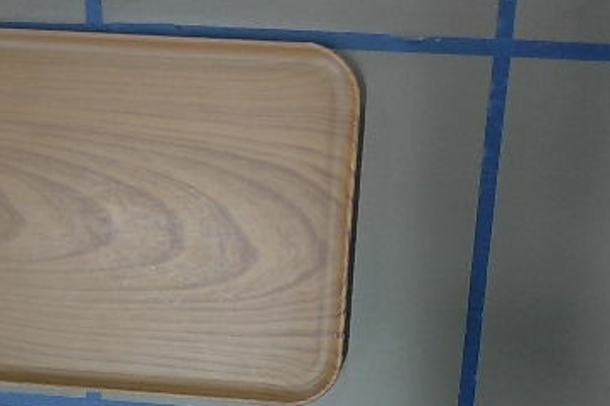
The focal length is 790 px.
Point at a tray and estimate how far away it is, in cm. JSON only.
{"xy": [100, 210], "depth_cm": 49.0}
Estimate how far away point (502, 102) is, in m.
0.463
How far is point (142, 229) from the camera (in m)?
0.491
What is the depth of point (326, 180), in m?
0.477
